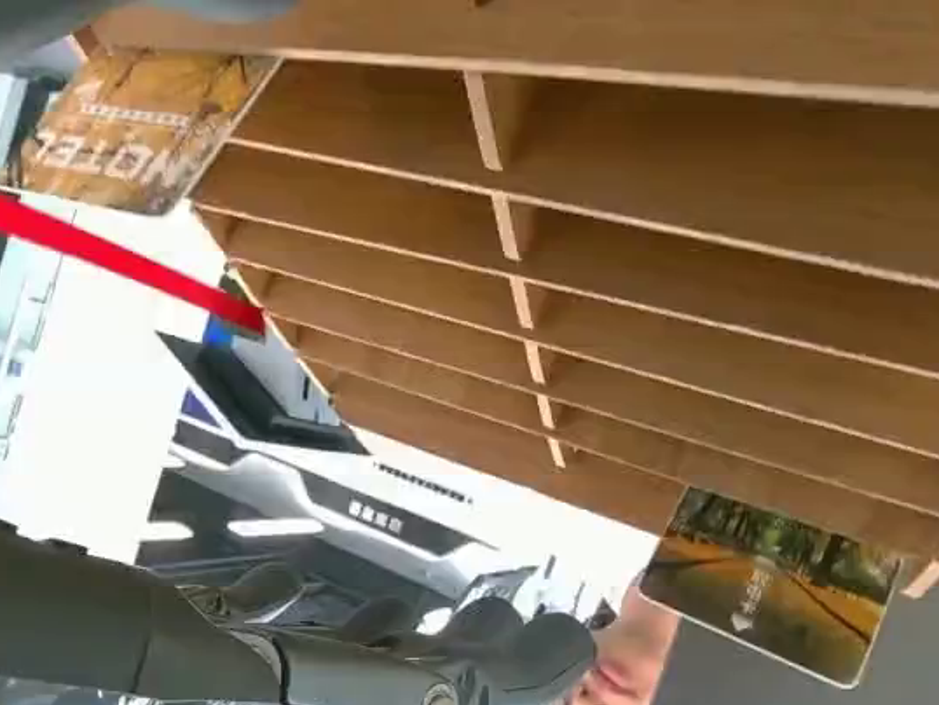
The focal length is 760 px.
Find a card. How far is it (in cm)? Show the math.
Location: (777, 583)
Edges: (745, 643), (793, 519)
Size in the image = √((793 - 745)² + (643 - 519)²) = 133 px
Real size ≈ 3.6 cm
Distance from the camera = focal length × real size / size in the image = 760 × 3.6 / 133 = 20.6 cm
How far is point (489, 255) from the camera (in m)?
0.172
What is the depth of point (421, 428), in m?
0.278
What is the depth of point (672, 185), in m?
0.132
